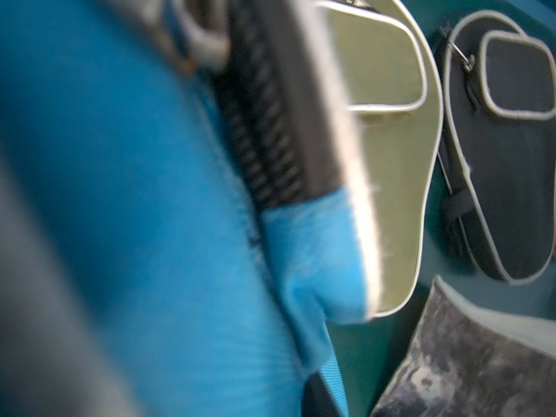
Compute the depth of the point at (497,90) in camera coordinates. 25.8 cm
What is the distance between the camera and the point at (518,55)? 27.5 cm
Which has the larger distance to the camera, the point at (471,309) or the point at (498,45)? The point at (498,45)
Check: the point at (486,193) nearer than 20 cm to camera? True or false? False
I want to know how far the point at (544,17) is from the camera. 34.2 cm
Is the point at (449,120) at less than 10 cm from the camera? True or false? False
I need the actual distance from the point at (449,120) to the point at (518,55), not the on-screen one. 12.7 cm
